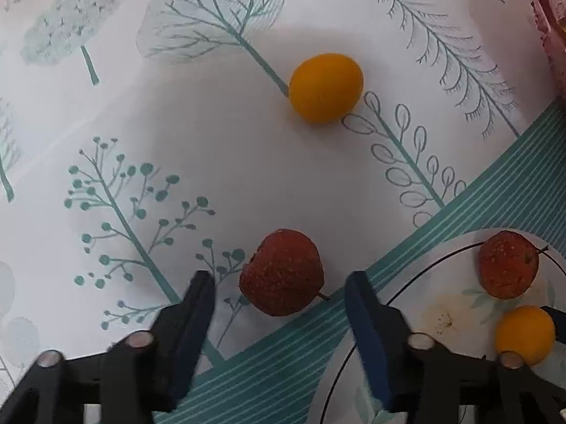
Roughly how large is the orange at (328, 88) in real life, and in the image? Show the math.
Real span ≈ 3.0 cm
Edges: (302, 62), (350, 111)
Span in the image = sqrt((350 - 302)^2 + (111 - 62)^2) = 69 px
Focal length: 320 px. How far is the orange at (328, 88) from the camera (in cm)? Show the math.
Depth = focal length * real span / span in the image = 320 * 3.0 / 69 = 13.9 cm
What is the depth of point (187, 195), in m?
0.141
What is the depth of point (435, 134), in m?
0.151
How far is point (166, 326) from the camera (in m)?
0.082
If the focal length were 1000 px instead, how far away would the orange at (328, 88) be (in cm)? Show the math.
Depth = focal length * real span / span in the image = 1000 * 3.0 / 69 = 43.5 cm
